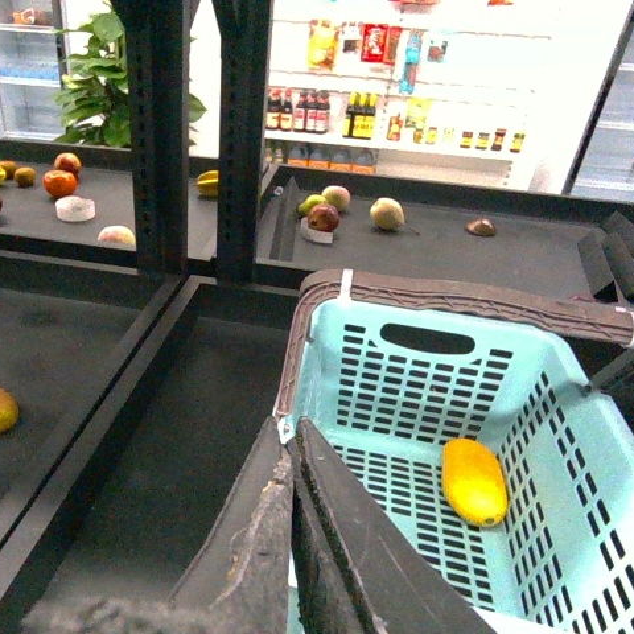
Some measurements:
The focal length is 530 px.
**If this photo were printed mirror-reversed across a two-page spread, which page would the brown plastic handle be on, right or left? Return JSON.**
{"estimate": "left"}

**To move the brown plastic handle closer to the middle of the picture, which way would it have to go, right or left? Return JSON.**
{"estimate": "left"}

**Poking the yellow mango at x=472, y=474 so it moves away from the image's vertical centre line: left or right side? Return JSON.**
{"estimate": "left"}

